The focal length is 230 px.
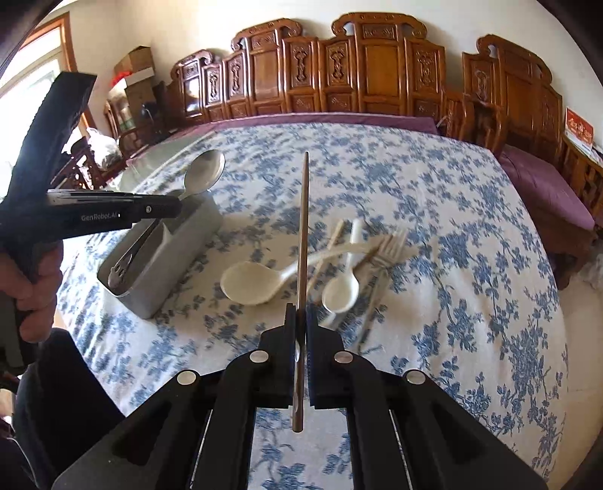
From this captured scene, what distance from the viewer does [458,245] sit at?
0.258 metres

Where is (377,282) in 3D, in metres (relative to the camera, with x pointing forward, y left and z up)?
(0.244, -0.085, -0.031)

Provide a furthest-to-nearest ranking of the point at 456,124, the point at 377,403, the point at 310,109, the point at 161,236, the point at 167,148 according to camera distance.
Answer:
1. the point at 310,109
2. the point at 167,148
3. the point at 456,124
4. the point at 161,236
5. the point at 377,403

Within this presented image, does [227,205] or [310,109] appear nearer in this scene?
[227,205]

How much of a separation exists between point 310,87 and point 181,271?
130.0 cm

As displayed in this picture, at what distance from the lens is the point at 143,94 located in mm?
1324

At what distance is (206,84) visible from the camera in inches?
51.47

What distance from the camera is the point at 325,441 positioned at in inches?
5.71

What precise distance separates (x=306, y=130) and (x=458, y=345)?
24.74 inches

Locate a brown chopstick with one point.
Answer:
[302,226]

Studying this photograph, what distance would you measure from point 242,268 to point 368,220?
0.181 meters

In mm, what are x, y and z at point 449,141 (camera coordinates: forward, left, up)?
(493, -415, 315)

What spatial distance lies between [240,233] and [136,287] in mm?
167

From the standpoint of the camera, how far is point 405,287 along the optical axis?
0.234 meters

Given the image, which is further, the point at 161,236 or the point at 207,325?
the point at 161,236

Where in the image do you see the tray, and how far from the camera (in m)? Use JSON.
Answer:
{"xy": [166, 260], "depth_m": 0.259}

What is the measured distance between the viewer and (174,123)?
1.618m

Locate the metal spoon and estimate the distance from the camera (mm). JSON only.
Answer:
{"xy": [204, 173], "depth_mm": 213}

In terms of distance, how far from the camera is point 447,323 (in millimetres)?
196

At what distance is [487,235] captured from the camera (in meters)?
0.261
